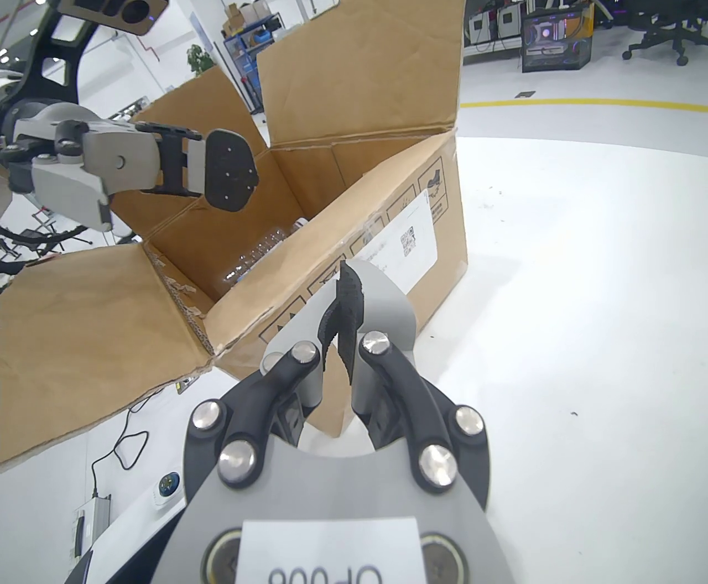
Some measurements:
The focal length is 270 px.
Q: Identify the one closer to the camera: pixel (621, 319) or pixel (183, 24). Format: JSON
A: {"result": "pixel (621, 319)"}
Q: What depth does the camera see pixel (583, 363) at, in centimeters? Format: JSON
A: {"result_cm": 20.4}
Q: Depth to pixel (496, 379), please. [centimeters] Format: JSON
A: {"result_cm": 22.3}
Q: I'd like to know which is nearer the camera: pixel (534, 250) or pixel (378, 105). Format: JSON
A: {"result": "pixel (378, 105)"}
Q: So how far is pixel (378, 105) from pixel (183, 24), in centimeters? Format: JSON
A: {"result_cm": 711.5}
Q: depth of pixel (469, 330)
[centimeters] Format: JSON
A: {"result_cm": 26.1}
